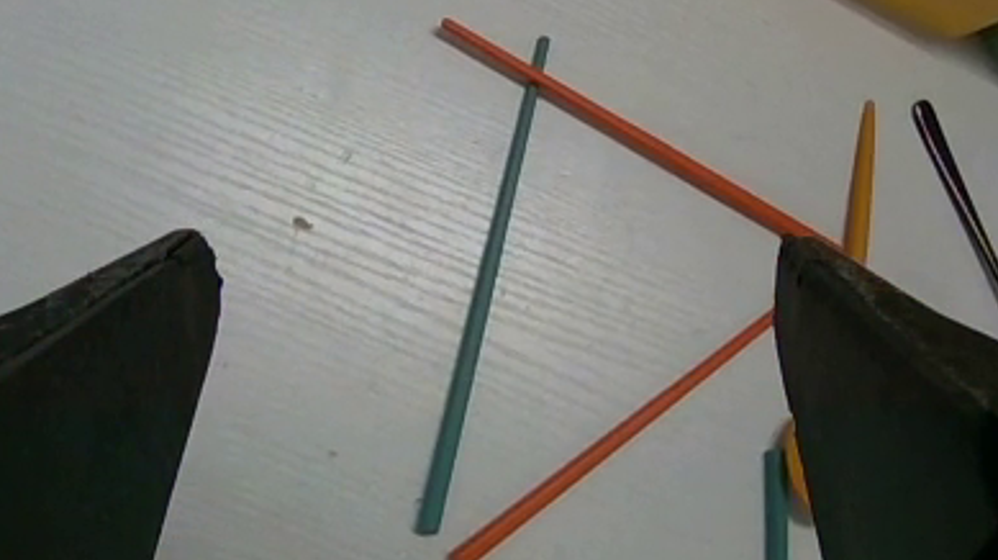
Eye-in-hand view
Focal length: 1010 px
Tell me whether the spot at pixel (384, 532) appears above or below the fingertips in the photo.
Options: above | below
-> below
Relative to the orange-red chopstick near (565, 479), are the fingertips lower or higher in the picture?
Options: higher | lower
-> higher
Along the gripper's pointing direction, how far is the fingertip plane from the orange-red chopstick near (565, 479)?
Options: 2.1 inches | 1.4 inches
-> 2.1 inches
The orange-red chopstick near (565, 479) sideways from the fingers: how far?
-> 0.7 inches right.
